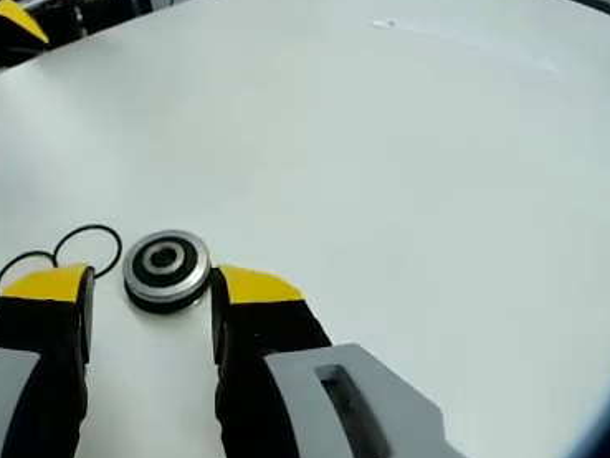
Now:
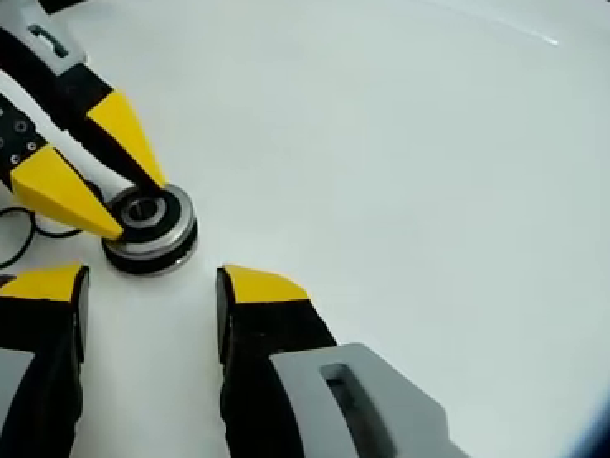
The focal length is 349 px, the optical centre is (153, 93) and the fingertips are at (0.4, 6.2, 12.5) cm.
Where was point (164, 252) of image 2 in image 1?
[181, 296]
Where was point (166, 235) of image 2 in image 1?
[183, 281]
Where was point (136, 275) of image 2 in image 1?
[154, 315]
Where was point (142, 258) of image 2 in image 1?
[161, 301]
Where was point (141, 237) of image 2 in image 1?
[160, 282]
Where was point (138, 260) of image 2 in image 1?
[156, 302]
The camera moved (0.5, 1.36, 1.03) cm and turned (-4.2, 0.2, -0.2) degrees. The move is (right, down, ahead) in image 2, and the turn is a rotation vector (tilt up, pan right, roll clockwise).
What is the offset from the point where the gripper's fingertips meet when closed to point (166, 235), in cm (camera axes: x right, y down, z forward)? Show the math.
Same point in image 1: (183, 281)
Lens distortion: too large to triangulate
Depth by eye ≈ 13.3 cm
Right of the camera ≈ 0.5 cm
Down from the camera ≈ 5.7 cm
From the fingertips = (right, down, depth) - fingertips = (0.5, 5.7, 13.3) - (0.4, 6.2, 12.5) = (0.1, -0.5, 0.8) cm
If I closed now, would that point be between the fingertips? maybe
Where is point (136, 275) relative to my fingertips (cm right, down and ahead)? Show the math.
Same point in image 1: (154, 315)
Lens distortion: too large to triangulate
Depth by eye ≈ 13.7 cm
Right of the camera ≈ -0.7 cm
Down from the camera ≈ 7.9 cm
From the fingertips = (right, down, depth) - fingertips = (-0.7, 7.9, 13.7) - (0.4, 6.2, 12.5) = (-1.1, 1.7, 1.2) cm
If I closed now, would that point be between the fingertips? maybe
